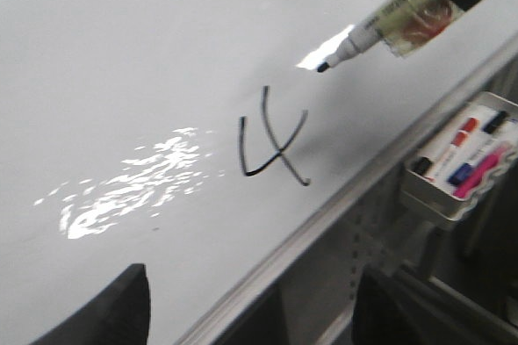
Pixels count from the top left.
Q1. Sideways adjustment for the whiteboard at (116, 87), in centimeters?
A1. Around 8.6 cm left.

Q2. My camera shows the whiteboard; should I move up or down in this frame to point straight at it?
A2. It has to go up to point at the whiteboard.

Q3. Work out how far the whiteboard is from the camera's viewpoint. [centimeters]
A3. The depth is 28.1 cm.

